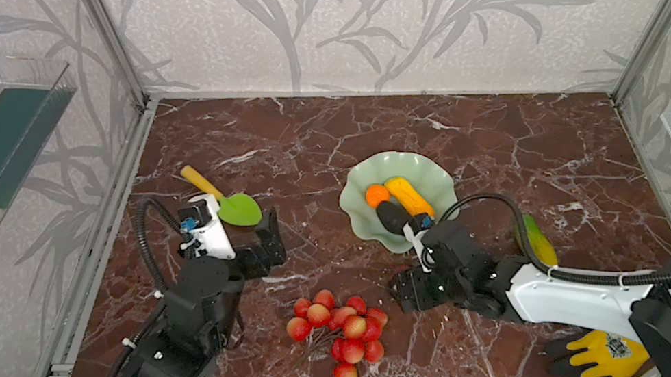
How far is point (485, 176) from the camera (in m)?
1.092
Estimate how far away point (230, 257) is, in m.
0.678
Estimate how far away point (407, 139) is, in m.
1.156
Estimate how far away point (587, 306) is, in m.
0.548
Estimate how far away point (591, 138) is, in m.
1.165
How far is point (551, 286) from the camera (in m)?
0.592
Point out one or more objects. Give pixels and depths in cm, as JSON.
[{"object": "red fake cherry bunch", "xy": [351, 334], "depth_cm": 78.3}]
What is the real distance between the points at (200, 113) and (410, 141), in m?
0.505
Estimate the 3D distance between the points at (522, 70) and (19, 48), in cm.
104.8
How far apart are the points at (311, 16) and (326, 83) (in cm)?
19.7
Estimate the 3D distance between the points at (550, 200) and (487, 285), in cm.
46.2
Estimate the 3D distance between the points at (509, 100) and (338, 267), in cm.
60.6
